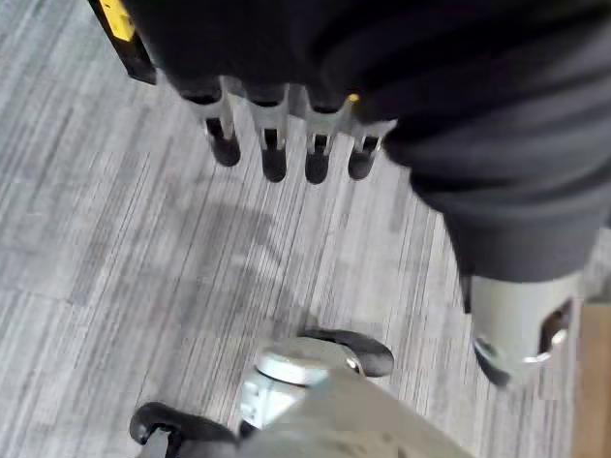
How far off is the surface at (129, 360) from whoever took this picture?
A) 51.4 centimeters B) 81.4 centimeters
A) 51.4 centimeters
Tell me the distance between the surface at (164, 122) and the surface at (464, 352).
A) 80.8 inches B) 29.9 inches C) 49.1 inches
B) 29.9 inches
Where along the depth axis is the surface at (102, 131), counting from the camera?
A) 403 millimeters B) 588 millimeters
B) 588 millimeters
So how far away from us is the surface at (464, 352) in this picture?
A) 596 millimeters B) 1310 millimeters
A) 596 millimeters
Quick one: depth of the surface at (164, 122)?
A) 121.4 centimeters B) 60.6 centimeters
B) 60.6 centimeters
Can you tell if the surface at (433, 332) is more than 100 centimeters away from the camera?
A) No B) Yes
A) No
